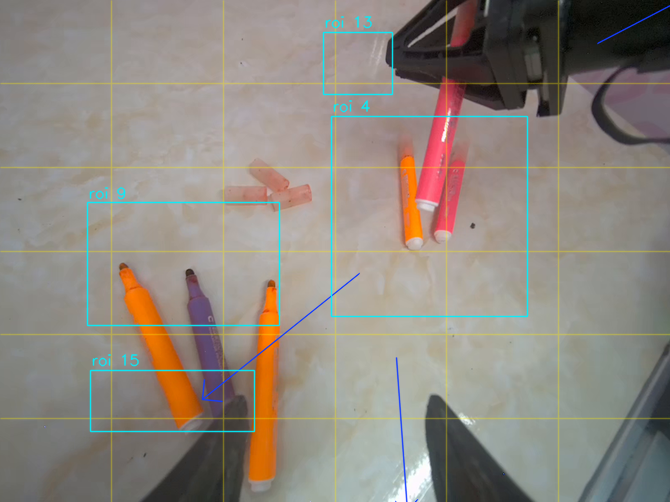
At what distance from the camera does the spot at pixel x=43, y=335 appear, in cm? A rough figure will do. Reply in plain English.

19 centimetres.

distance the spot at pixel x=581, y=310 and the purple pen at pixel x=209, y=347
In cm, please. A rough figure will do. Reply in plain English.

33 centimetres or so.

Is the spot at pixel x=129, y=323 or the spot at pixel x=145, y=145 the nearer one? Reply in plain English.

The spot at pixel x=129, y=323 is the nearer one.

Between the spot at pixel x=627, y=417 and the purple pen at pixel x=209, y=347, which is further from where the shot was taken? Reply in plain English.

That would be the spot at pixel x=627, y=417.

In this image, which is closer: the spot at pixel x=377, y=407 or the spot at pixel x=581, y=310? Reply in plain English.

The spot at pixel x=377, y=407 is nearer the lens.

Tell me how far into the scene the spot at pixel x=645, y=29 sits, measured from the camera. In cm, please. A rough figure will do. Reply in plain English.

12 centimetres, roughly.

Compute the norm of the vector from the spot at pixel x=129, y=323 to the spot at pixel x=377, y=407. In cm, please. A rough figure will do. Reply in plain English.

Approximately 18 centimetres.

